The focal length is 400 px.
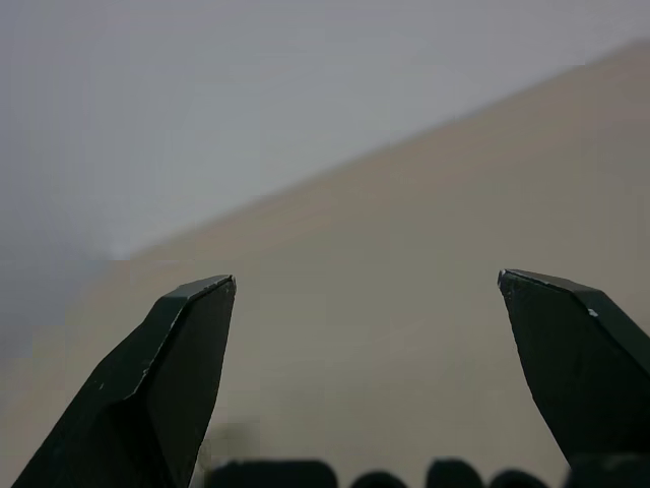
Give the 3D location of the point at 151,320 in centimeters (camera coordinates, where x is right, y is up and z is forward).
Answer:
(-3.0, -1.4, 7.2)

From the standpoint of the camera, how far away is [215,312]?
0.295 ft

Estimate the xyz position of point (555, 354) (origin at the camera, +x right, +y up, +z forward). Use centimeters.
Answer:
(4.8, -2.2, 8.0)

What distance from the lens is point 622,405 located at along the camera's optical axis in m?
0.064

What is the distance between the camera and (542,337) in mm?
85

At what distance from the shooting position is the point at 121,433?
2.30 inches

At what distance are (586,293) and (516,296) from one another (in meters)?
0.021

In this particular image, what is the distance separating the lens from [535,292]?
0.087 meters

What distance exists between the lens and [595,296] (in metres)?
0.075

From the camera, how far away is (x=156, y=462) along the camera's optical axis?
6.3 cm

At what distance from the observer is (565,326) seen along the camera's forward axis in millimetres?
77

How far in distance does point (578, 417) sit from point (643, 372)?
0.73 inches

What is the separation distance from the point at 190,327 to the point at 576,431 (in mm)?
75

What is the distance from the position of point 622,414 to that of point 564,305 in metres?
0.021

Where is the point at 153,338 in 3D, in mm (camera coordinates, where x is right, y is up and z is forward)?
(-28, -16, 67)

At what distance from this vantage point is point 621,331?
0.067 meters
